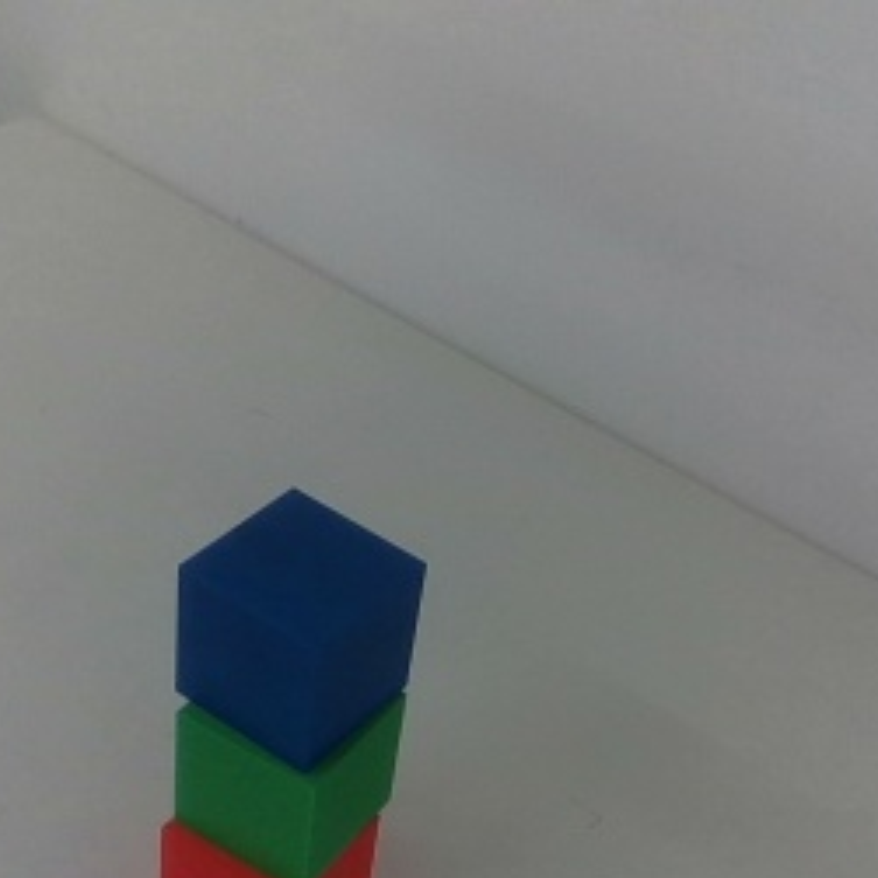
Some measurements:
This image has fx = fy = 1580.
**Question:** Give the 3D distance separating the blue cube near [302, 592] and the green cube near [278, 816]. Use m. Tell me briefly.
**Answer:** I get 0.071 m.

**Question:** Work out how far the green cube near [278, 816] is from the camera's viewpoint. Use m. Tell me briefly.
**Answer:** Around 0.449 m.

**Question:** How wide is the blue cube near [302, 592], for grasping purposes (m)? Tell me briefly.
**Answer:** It's about 0.073 m across.

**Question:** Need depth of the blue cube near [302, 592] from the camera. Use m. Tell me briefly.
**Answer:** The blue cube near [302, 592] sits about 0.417 m away.

